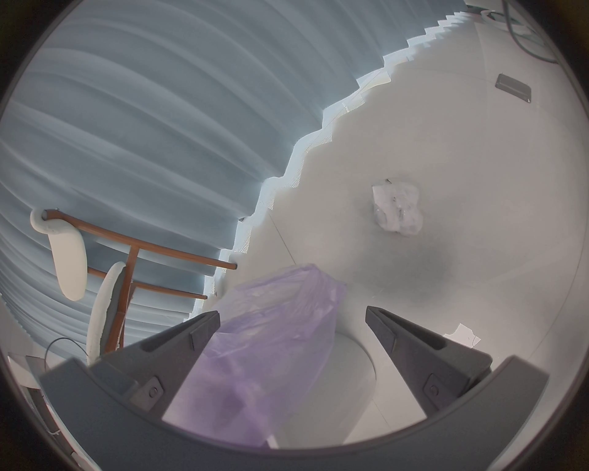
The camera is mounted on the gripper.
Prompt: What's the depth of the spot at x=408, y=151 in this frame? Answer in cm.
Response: Close to 28 centimetres.

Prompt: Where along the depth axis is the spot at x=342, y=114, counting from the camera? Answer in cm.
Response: 47 centimetres from the camera.

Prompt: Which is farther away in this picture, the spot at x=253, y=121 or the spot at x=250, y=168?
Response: The spot at x=250, y=168 is the more distant one.

